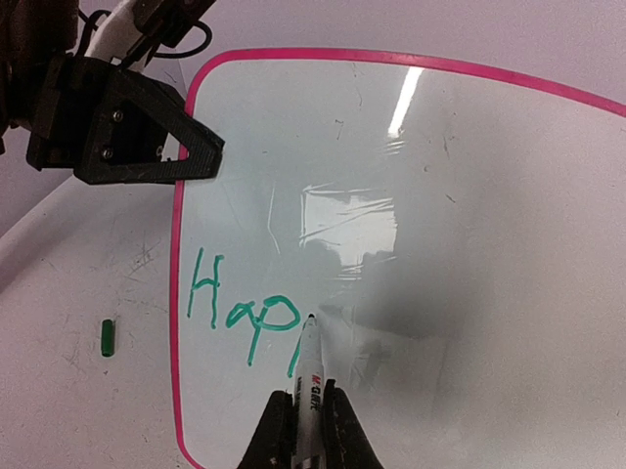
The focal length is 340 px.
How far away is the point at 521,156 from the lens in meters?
0.120

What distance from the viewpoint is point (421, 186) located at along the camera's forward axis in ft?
0.445

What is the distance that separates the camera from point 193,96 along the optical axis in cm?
16.1

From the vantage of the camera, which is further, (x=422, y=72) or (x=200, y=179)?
(x=200, y=179)

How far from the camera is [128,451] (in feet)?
0.755

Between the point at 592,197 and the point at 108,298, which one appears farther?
the point at 108,298

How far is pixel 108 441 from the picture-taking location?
23.5cm

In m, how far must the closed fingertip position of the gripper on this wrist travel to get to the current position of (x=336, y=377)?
0.070

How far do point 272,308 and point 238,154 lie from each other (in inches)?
3.05

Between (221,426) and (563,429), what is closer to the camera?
(563,429)

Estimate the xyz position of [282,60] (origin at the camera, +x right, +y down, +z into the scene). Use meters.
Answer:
(-0.011, -0.083, 0.144)

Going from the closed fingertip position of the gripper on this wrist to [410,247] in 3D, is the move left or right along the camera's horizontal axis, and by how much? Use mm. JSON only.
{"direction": "right", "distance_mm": 43}

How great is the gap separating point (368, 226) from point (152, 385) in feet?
0.865

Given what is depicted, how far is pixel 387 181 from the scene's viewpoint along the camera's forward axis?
0.140 meters

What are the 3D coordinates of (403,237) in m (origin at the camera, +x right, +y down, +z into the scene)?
(0.042, 0.001, 0.141)

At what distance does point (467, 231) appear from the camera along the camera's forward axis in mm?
132

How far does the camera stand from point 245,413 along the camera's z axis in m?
0.182

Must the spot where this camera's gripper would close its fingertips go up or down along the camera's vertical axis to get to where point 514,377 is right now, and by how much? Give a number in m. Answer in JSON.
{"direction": "down", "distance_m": 0.018}

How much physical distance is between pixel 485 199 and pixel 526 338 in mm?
69

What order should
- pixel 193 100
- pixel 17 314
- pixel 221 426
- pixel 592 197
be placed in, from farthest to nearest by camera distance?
pixel 17 314, pixel 221 426, pixel 193 100, pixel 592 197

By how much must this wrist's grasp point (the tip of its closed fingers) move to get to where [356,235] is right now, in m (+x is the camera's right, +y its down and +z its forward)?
(0.020, -0.051, 0.054)

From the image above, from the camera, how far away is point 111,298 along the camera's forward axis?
0.353 meters

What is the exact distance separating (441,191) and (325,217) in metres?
0.052

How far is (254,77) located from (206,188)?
0.061m

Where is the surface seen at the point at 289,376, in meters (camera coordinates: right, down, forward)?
(-0.009, 0.075, 0.168)

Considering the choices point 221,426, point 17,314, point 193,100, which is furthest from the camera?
point 17,314

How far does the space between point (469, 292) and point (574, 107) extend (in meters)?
0.097
